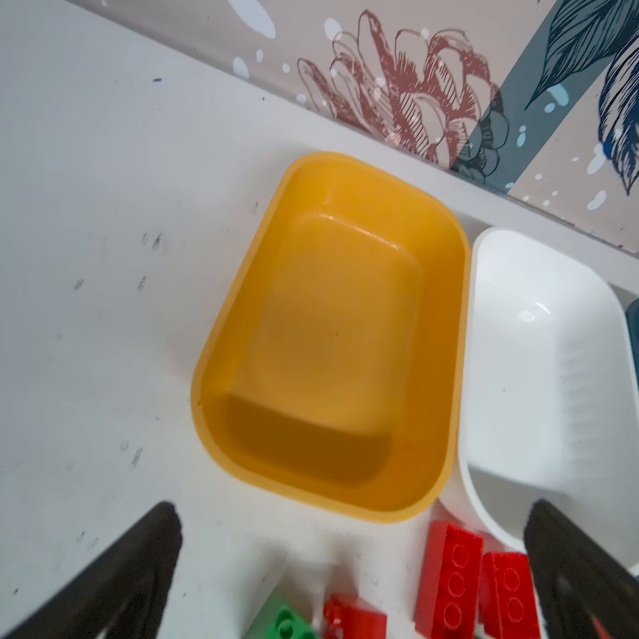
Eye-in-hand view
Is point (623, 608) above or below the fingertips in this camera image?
below
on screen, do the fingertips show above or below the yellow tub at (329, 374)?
below
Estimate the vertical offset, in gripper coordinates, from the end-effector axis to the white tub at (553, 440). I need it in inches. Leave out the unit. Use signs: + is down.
+6.2
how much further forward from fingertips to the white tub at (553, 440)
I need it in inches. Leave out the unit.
7.1
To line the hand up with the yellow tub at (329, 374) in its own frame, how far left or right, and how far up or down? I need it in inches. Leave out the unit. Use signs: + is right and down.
(-0.6, +3.3)
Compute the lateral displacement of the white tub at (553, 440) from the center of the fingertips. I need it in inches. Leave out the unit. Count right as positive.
+7.4
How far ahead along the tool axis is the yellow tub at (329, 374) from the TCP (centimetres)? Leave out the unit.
17.5
